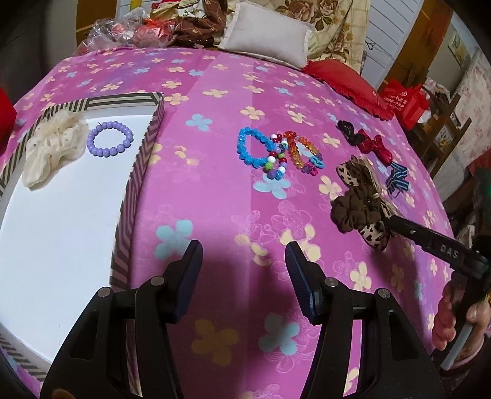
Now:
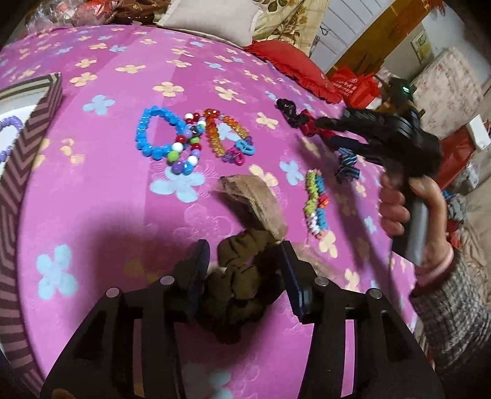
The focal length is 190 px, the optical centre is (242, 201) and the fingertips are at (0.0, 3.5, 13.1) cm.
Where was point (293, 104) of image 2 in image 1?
[351, 125]
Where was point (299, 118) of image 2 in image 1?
[357, 137]
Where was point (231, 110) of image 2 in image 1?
[303, 131]
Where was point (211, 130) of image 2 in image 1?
[292, 148]
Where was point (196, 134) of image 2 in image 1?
[282, 151]
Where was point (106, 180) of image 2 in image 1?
[220, 179]
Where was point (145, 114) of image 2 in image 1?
[241, 133]
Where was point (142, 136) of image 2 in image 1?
[243, 150]
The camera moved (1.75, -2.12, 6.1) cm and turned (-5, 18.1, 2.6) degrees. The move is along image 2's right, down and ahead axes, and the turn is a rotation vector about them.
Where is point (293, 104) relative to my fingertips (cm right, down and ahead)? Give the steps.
Same point in image 1: (351, 125)
Lens distortion: too large to triangulate
Estimated depth: about 28.4 cm
Right of the camera: about 8.6 cm
Down from the camera: about -16.5 cm
From the fingertips = (right, down, depth) - fingertips = (8.6, -16.5, 28.4) - (0.0, 3.5, 13.1) = (8.6, -20.0, 15.3) cm
Would the fingertips close on that exact spot? no
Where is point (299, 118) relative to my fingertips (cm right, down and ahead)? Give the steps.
Same point in image 1: (357, 137)
Lens distortion: too large to triangulate
Estimated depth: about 29.5 cm
Right of the camera: about 9.8 cm
Down from the camera: about -14.3 cm
From the fingertips = (right, down, depth) - fingertips = (9.8, -14.3, 29.5) - (0.0, 3.5, 13.1) = (9.8, -17.8, 16.4) cm
Would the fingertips close on that exact spot? no
